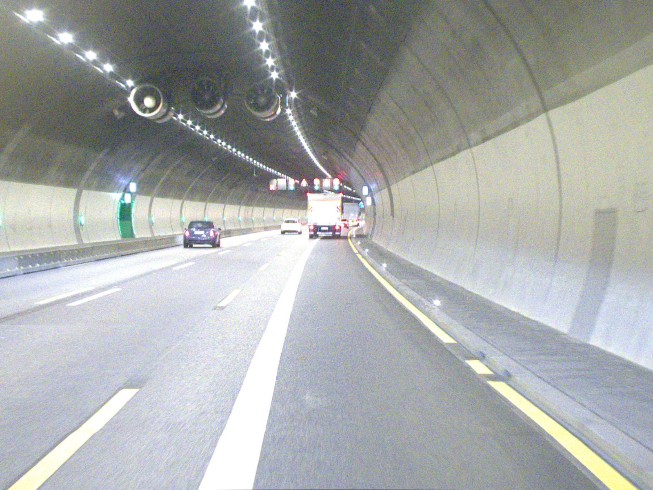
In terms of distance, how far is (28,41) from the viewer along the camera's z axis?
43714 mm

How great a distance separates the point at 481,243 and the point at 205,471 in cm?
2253

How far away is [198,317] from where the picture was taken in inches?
862

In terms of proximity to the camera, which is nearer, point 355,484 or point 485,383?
point 355,484

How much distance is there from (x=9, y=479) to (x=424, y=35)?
2068cm

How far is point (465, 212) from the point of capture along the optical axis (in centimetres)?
3535

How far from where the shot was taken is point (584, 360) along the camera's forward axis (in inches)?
575

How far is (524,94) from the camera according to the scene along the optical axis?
22.1m

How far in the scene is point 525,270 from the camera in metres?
23.7

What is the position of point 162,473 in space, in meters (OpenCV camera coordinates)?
(-1.00, 1.38, 8.55)

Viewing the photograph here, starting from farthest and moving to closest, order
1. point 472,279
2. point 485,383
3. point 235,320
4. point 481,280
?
point 472,279 → point 481,280 → point 235,320 → point 485,383

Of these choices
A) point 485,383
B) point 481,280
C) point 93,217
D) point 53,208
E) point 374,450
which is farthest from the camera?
point 93,217

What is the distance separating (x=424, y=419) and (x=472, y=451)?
1595mm

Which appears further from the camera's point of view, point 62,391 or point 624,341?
point 624,341

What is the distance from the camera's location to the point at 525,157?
23.9 metres

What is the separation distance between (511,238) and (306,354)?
10.6m

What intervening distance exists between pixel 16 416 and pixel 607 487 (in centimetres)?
491

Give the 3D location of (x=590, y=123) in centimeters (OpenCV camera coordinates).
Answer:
(337, -154, 1788)

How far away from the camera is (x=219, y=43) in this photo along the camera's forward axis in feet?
176

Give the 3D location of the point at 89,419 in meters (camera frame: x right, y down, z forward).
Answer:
(-1.81, 1.33, 10.72)

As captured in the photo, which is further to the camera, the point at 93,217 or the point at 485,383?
the point at 93,217

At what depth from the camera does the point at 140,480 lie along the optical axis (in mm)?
8340

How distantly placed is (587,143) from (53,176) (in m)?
49.6
